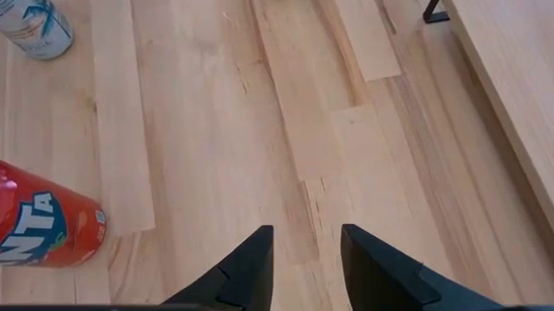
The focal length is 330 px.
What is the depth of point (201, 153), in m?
0.322
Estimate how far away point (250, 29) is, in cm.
36.6
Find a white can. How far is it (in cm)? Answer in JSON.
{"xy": [24, 16], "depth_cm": 30.3}
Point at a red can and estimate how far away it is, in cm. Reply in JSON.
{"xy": [31, 224], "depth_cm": 20.7}
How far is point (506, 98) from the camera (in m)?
0.288
